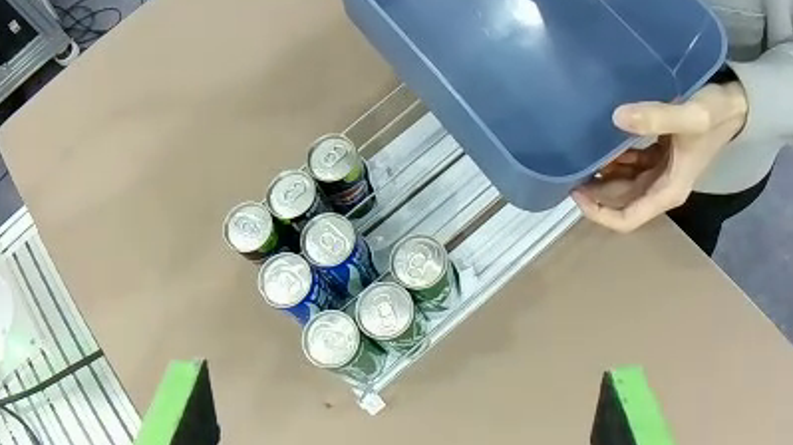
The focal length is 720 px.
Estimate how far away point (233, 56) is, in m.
0.92
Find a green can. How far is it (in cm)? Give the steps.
Pixel: (334, 344)
Edges: (323, 369), (359, 332)
Size in the image = √((359 − 323)² + (369 − 332)²) = 52 px
True size ≈ 4.6 cm
Distance = focal length × true size ÷ size in the image = 720 × 4.6 ÷ 52 = 63.7 cm
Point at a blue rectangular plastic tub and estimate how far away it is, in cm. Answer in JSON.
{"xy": [523, 14], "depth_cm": 59.6}
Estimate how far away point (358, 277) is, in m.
0.70
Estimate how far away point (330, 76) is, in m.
0.89
